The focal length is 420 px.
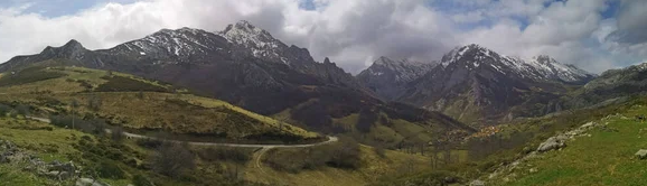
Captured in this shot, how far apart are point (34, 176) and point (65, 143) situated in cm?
3935

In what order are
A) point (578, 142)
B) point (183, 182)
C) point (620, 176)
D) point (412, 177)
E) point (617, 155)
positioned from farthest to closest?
point (183, 182), point (412, 177), point (578, 142), point (617, 155), point (620, 176)

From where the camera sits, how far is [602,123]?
49409 millimetres

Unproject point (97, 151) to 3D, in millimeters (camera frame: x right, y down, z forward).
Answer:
(-35481, 9249, 65383)

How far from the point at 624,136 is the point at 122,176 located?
1986 inches

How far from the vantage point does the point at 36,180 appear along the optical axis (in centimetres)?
2619

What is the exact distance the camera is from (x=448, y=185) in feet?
150

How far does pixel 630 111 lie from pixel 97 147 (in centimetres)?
8143

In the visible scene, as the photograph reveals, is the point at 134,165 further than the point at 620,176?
Yes

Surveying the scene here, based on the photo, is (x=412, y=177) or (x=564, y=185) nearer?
(x=564, y=185)

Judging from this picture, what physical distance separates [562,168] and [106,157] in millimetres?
60749

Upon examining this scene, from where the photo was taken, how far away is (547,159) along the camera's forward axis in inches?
1555

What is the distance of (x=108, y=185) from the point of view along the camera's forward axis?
99.8 ft

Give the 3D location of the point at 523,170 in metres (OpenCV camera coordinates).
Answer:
(18.37, 7.15, 38.50)

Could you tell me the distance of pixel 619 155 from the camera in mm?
34619

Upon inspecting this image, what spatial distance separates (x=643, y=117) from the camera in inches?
1938

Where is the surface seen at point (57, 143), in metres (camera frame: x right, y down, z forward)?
(-36.87, 7.07, 57.60)

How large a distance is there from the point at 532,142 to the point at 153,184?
47533 mm

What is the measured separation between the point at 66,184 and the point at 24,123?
202 feet

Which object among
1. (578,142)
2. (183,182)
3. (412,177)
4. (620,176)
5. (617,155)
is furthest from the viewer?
(183,182)

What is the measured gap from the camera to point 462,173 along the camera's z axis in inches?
1917

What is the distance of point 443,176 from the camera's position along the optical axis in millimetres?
47992

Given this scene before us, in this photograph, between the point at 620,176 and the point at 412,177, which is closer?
the point at 620,176
